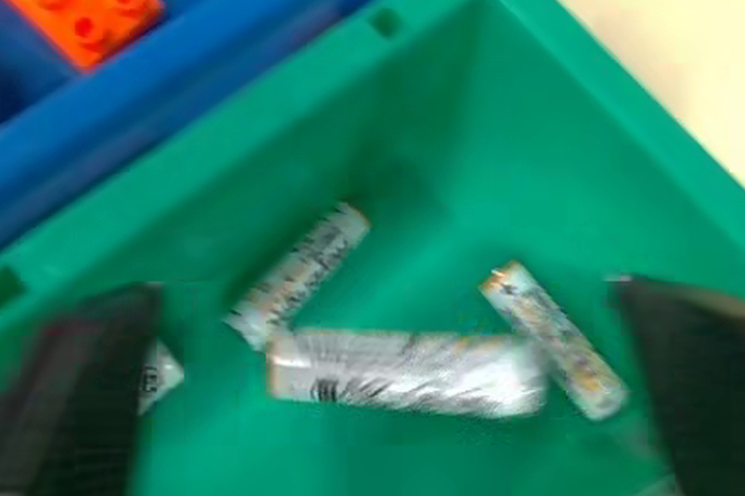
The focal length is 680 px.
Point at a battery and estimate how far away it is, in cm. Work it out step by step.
Location: (488, 377)
Opposite edges: (404, 409), (408, 334)
Size in pixels = √((408 - 404)² + (409 - 334)²) = 75 px
True size ≈ 1.8 cm
Distance = focal length · true size / size in pixels = 680 · 1.8 / 75 = 16.3 cm
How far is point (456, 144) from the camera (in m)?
0.183
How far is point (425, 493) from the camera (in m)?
0.183
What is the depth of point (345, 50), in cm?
13.3
